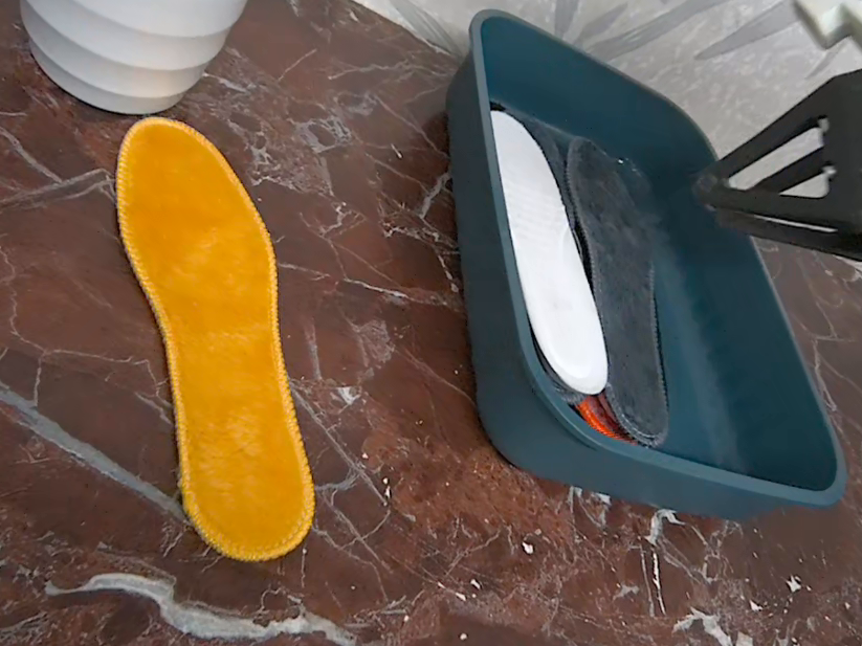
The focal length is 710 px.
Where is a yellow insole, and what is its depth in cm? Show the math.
Pixel: (196, 240)
Opposite edges: (168, 121), (270, 558)
Size in the image = sqrt((270 - 168)**2 + (558 - 121)**2) = 449 px
Real size ~ 23.6 cm
Depth = focal length * real size / size in the image = 710 * 23.6 / 449 = 37.3 cm
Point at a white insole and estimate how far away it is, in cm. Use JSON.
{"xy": [538, 222], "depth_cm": 45.5}
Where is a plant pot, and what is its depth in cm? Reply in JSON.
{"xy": [133, 4], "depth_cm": 33.1}
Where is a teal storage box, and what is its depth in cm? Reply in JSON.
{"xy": [720, 336], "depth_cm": 53.3}
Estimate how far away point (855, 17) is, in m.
0.349
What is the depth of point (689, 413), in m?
0.503
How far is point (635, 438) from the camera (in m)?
0.413
